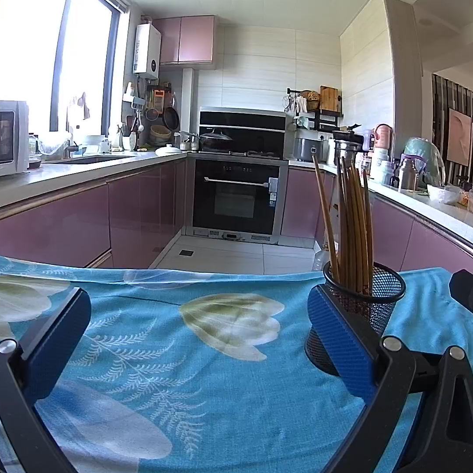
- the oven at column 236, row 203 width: 2.9 feet.
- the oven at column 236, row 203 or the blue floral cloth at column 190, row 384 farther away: The oven.
